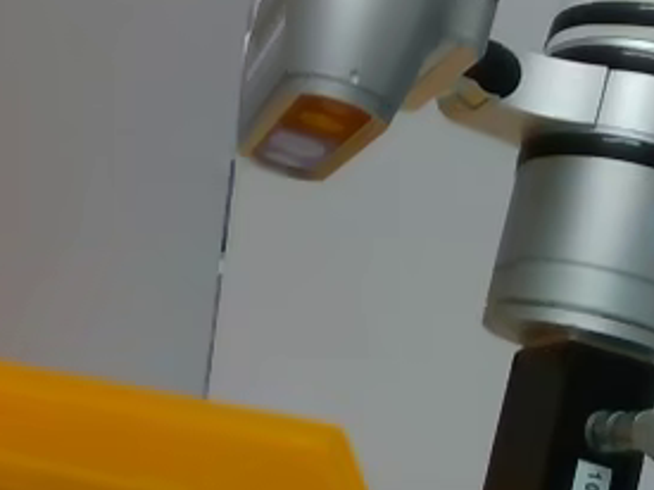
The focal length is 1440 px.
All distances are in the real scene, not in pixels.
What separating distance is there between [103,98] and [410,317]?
9.13 inches

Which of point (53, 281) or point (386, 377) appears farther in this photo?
point (386, 377)

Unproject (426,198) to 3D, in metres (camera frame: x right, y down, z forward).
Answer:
(0.060, -0.028, 0.875)

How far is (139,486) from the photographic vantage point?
424mm

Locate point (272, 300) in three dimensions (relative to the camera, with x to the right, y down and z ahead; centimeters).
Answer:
(-3.4, 3.5, 90.4)

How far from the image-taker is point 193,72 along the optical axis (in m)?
0.854

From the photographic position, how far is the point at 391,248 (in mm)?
882

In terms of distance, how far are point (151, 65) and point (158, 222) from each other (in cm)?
9.0

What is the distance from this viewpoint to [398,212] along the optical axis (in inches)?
34.67

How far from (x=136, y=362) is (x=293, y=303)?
0.113m

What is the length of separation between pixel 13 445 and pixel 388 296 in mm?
342

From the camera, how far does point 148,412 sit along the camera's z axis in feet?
1.861

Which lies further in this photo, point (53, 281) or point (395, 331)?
point (395, 331)

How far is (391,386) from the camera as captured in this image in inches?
34.75

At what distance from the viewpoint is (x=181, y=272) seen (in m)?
0.871

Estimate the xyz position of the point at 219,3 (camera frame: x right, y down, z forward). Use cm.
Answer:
(-6.2, -14.1, 87.3)

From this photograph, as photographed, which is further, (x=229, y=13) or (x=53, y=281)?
(x=229, y=13)

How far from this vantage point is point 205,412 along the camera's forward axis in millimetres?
561

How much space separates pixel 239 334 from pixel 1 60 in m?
0.282

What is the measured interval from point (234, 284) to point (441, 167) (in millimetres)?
150

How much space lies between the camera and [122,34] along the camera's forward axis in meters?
0.776
